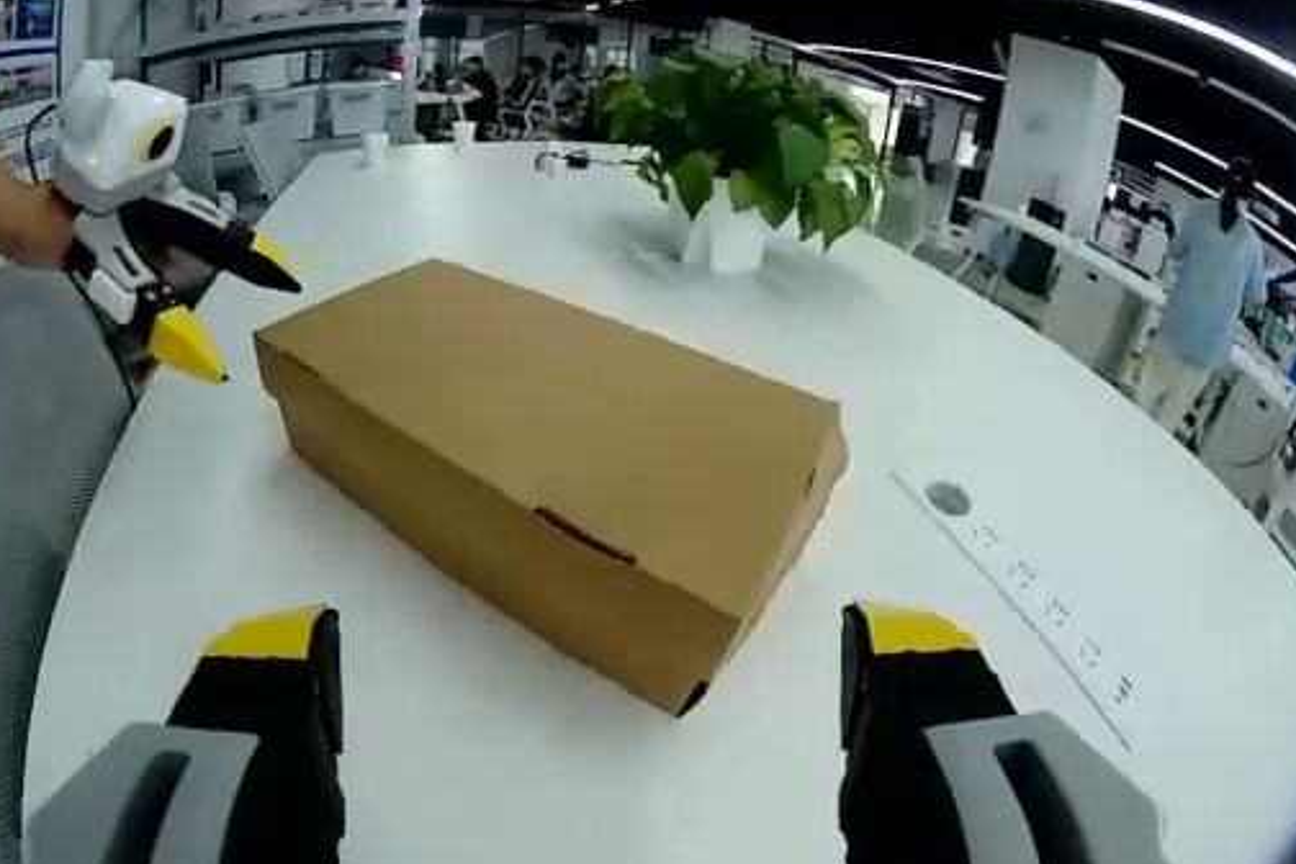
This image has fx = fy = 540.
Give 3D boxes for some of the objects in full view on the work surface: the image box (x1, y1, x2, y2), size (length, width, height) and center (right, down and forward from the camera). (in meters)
1. brown cardboard box: [255, 260, 846, 715], [0.287, 0.142, 0.095], [-0.064, 0.012, 0.279] m

